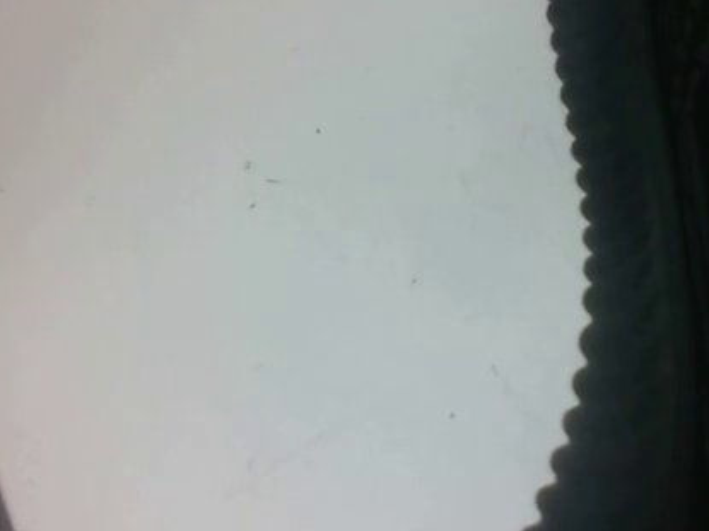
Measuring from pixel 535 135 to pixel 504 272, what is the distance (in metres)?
0.061

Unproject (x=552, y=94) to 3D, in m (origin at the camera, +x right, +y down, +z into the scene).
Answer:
(0.085, -0.073, 0.435)

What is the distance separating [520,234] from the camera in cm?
42.1

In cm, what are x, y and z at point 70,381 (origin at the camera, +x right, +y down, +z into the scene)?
(-10.6, 4.4, 39.5)

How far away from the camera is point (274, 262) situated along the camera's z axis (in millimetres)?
410

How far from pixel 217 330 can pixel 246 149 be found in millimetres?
75

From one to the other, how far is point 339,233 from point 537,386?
0.101 meters

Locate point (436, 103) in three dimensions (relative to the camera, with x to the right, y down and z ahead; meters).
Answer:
(0.034, -0.068, 0.430)

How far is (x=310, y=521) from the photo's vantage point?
0.391 m

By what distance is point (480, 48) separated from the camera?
437 millimetres

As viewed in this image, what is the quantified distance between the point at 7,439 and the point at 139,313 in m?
0.065

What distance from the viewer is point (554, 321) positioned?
0.415 meters

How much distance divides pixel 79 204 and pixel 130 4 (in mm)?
86

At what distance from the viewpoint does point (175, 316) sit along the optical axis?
40.3 centimetres

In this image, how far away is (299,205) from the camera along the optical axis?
0.416m

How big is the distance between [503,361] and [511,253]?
0.147 ft

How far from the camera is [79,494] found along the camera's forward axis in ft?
1.270

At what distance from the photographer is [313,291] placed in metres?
0.409
